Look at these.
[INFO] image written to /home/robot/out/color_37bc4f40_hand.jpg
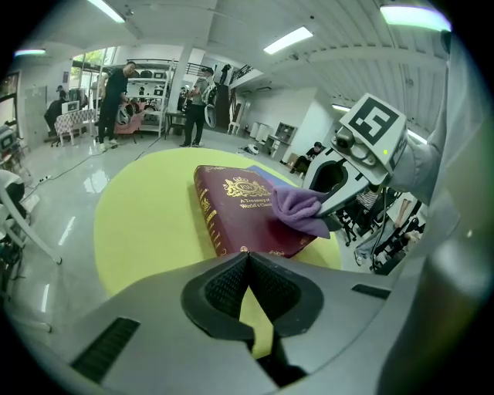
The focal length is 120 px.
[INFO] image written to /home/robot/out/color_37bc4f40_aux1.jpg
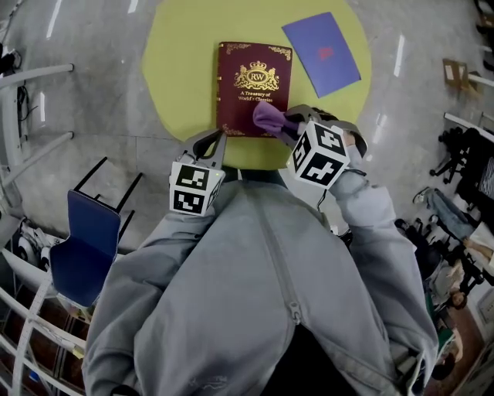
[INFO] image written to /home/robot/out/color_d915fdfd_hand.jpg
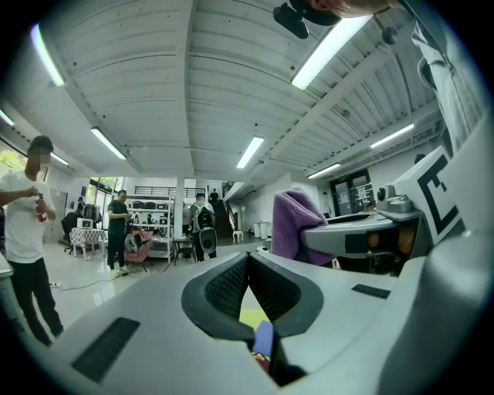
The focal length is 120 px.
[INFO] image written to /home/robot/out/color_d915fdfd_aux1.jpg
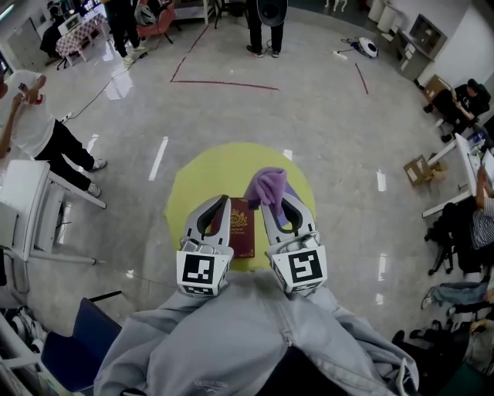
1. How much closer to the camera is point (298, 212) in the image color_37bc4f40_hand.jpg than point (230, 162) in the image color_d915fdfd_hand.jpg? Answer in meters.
3.70 m
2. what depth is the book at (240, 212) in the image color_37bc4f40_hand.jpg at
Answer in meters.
About 0.16 m
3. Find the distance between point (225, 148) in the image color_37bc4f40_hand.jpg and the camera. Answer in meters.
About 3.46 m
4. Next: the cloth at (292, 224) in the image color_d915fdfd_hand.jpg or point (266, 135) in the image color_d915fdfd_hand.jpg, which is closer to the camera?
The cloth at (292, 224) in the image color_d915fdfd_hand.jpg
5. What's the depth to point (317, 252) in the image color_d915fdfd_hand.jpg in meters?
About 0.12 m
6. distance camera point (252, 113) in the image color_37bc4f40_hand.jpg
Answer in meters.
About 5.19 m
